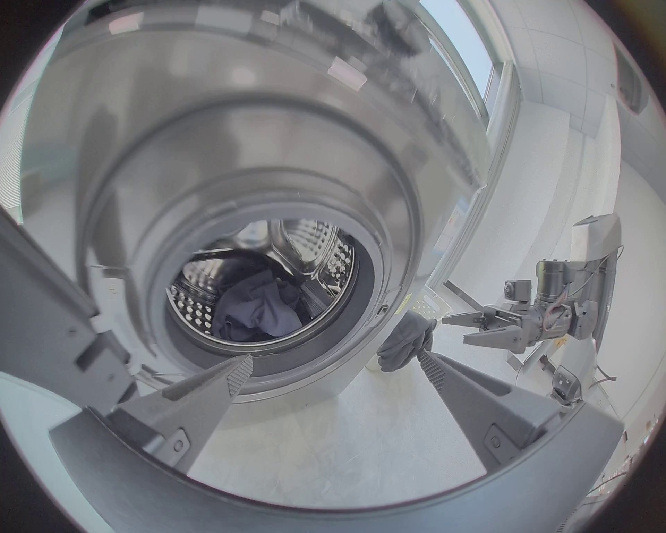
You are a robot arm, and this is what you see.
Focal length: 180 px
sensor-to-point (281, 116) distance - 97 millimetres.
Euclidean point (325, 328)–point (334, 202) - 276 millimetres.
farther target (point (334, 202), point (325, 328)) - Point (325, 328).
